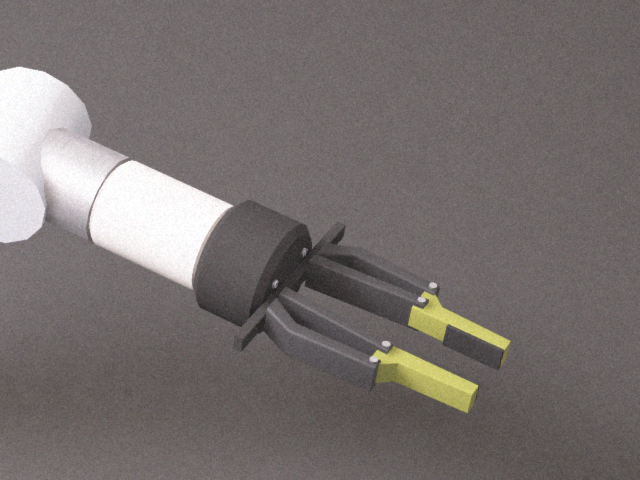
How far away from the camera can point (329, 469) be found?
1309 millimetres

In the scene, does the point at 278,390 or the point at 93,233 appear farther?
the point at 278,390

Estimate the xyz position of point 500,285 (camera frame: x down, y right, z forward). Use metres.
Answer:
(0.032, 0.128, 1.435)

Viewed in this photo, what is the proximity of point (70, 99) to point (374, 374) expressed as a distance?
0.848ft

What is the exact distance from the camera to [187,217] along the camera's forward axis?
1.135 m

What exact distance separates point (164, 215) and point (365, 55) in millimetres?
517

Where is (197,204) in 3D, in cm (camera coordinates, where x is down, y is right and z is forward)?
(-2.0, -6.9, 114.1)

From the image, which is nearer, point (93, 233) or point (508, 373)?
point (93, 233)

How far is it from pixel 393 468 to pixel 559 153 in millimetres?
341

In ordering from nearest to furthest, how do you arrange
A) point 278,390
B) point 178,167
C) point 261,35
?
1. point 278,390
2. point 178,167
3. point 261,35

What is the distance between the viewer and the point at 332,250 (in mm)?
1154

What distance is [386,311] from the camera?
114.1 cm

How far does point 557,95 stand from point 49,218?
0.552 m

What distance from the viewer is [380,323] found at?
140.5 centimetres

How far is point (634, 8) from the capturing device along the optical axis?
5.495 ft

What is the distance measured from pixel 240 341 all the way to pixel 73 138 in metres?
0.170

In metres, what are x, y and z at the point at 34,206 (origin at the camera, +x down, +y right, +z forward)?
(-0.019, -0.164, 1.162)

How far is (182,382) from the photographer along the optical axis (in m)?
1.361

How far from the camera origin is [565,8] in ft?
5.488

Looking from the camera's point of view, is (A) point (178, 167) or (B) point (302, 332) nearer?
(B) point (302, 332)

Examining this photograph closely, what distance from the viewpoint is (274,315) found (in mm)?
1106

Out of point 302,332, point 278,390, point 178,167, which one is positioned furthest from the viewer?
point 178,167

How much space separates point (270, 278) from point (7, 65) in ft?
1.835
